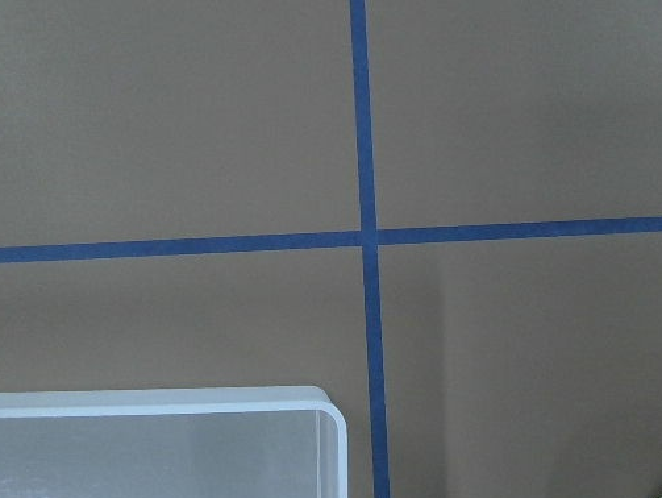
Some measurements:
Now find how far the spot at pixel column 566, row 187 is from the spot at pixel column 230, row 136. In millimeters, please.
215 mm
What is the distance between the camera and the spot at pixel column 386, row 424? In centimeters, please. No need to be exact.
38 cm
